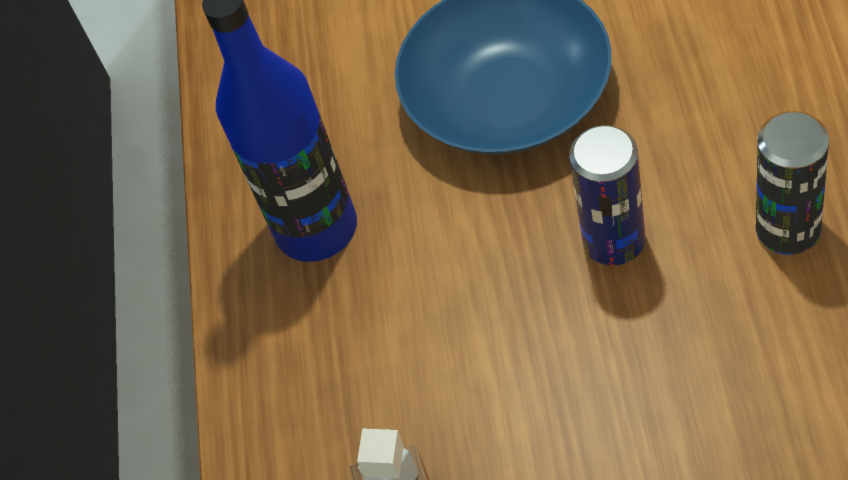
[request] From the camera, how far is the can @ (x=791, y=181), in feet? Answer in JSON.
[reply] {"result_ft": 3.9}
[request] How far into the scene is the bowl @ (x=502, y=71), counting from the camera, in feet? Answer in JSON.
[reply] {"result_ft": 4.7}
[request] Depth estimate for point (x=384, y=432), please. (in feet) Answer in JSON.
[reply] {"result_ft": 3.7}
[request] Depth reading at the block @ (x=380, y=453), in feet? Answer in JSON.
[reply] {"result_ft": 3.6}
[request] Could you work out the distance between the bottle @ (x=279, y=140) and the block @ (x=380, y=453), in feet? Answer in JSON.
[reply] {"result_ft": 0.9}
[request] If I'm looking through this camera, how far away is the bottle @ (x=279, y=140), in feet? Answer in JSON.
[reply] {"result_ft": 4.0}
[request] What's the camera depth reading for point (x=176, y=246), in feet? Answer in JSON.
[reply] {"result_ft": 7.0}
